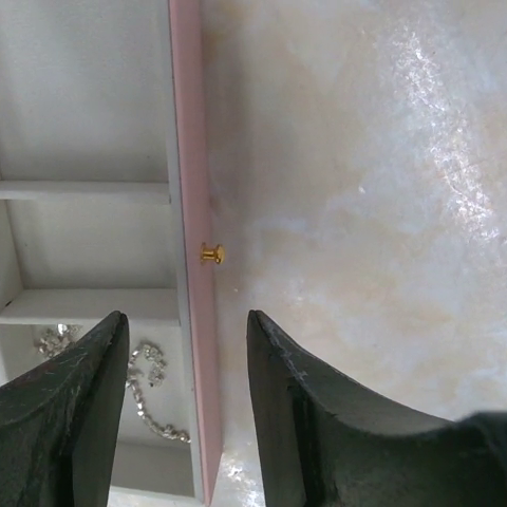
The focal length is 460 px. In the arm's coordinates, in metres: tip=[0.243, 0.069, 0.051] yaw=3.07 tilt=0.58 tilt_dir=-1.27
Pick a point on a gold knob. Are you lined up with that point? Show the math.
Gold knob: at (213, 254)
Spot straight below the gripper: (196, 304)
Gap right in the image ≈ 0.003 m
Gap up in the image ≈ 0.014 m
Image right, in the arm's axes = (cos(yaw), sin(yaw)) = (cos(3.07), sin(3.07)) = (-0.997, 0.072)
Image up, in the arm's axes = (-sin(yaw), cos(yaw)) = (-0.072, -0.997)
Move = gap right × image right + gap up × image up = 0.003 × (-0.997, 0.072) + 0.014 × (-0.072, -0.997) = (-0.004, -0.014) m
New position = tip + move = (0.243, 0.069) + (-0.004, -0.014) = (0.239, 0.055) m
Distance to move = √((-0.004)² + (-0.014)²) = 0.015 m
Lined up (within 0.02 m)? 0.015 < 0.02, so yes
